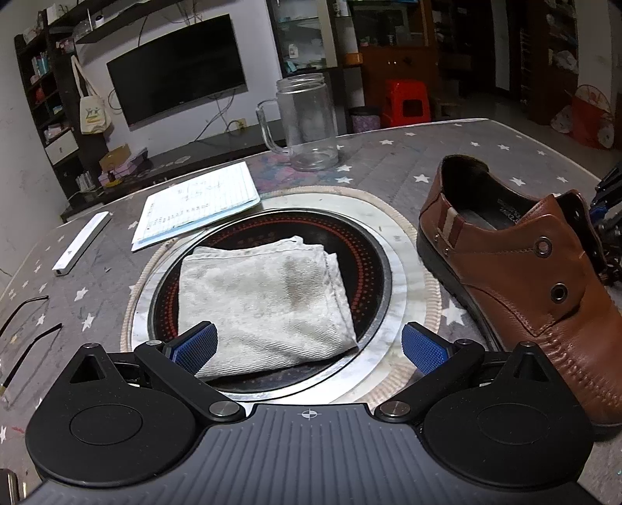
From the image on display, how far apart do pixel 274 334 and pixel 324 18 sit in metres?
1.90

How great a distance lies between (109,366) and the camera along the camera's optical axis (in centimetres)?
7.0

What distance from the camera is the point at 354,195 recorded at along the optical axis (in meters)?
0.33

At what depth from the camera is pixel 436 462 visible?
4.3cm

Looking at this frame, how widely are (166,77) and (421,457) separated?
234.7 centimetres

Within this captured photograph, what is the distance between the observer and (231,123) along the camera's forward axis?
6.592 ft

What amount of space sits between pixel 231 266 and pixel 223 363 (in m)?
0.10

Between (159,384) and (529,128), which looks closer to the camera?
(159,384)

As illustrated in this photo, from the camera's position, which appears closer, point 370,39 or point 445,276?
point 445,276

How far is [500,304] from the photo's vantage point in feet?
0.47

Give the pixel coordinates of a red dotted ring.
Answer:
[350,241]

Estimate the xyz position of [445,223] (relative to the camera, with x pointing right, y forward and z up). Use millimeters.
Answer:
(92, 183, 24)

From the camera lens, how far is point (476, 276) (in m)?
0.16

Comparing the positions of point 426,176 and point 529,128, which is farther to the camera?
point 529,128

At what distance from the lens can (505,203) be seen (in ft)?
0.62

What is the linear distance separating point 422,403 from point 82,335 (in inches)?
12.68

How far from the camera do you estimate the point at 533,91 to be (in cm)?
226.4

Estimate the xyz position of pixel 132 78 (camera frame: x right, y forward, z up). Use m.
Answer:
(-1.319, 1.548, 1.341)

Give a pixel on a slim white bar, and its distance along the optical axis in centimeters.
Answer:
[81,242], 35.9 centimeters

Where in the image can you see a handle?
(263, 127)
